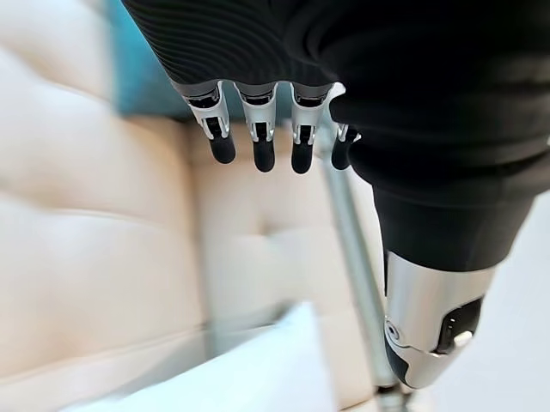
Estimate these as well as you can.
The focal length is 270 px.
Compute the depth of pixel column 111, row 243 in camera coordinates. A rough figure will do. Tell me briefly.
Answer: Somewhere near 15 inches.
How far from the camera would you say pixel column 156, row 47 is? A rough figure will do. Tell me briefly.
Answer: Approximately 3 inches.
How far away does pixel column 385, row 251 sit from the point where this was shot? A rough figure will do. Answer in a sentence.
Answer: It's about 3 inches away.
